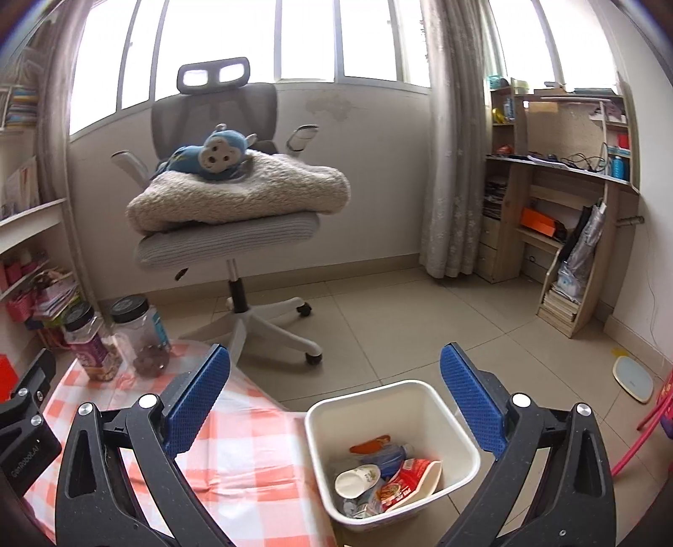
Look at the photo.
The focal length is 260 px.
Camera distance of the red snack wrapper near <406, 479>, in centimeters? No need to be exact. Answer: 37 centimeters
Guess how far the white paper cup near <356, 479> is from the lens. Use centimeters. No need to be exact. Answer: 36 centimeters
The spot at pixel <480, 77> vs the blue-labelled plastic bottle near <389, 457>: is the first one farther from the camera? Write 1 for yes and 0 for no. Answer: 1
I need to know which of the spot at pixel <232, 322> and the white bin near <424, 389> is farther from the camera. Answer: the spot at pixel <232, 322>
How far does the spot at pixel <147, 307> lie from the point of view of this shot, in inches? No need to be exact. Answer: 16 inches
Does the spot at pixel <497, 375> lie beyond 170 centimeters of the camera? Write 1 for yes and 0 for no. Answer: 0
